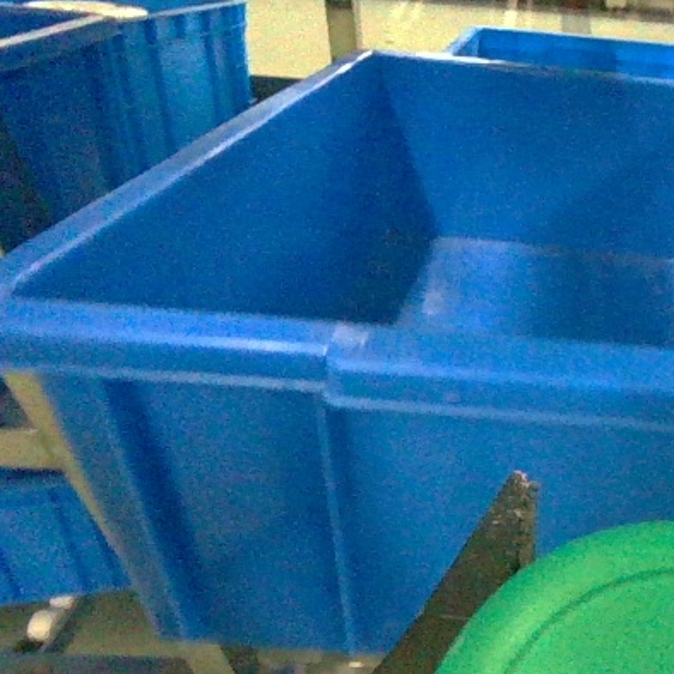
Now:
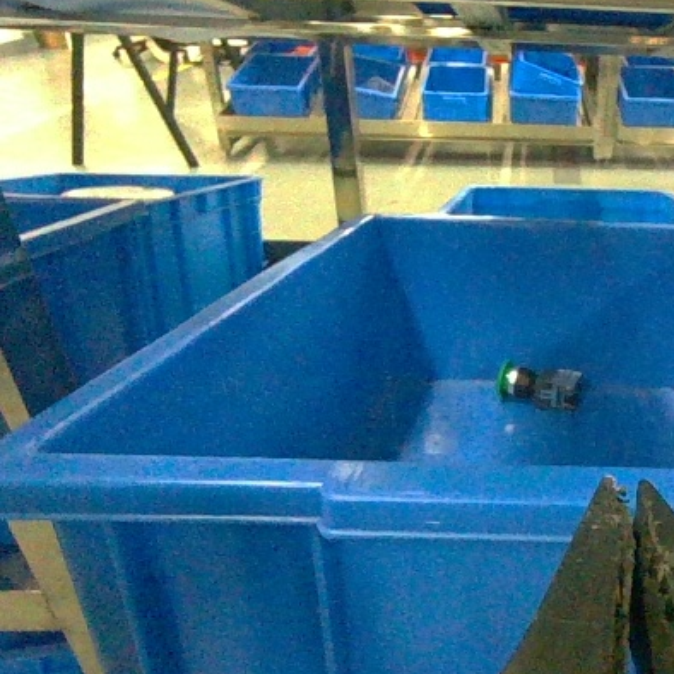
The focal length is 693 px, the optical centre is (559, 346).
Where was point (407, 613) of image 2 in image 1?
[416, 484]
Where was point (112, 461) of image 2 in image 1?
[94, 311]
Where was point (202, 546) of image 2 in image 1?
[198, 406]
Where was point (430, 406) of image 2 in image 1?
[429, 264]
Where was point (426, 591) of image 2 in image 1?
[437, 463]
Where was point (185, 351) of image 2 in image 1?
[170, 192]
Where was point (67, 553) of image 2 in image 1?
[54, 405]
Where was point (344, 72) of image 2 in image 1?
out of view
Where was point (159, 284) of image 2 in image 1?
[139, 117]
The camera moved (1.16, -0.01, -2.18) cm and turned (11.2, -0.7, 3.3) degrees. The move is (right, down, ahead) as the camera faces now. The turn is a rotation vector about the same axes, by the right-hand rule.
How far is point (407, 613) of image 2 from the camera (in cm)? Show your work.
Match in image 1: (416, 484)
Lens distortion: small
Without the rotation = (416, 484) rotated by (-11.2, 0.7, -3.3) degrees = (429, 640)
Shift in y = 640 - 613 = 27 px
Pixels from centre = 640 - 346 = 294 px
Depth = (focal length * move down - pixels from centre * move ahead) / shift = (693 * (-0.01) - 294 * (-2.18)) / 27 = (-6.93 - (-640.92)) / 27 = 633.99 / 27 = 23.5 cm
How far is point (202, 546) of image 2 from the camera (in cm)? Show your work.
Match in image 1: (198, 406)
Lens distortion: small
Without the rotation = (198, 406) rotated by (-11.2, 0.7, -3.3) degrees = (203, 567)
Shift in y = 567 - 546 = 21 px
Pixels from centre = 567 - 346 = 221 px
Depth = (focal length * move down - pixels from centre * move ahead) / shift = (693 * (-0.01) - 221 * (-2.18)) / 21 = (-6.93 - (-481.78)) / 21 = 474.85 / 21 = 22.6 cm
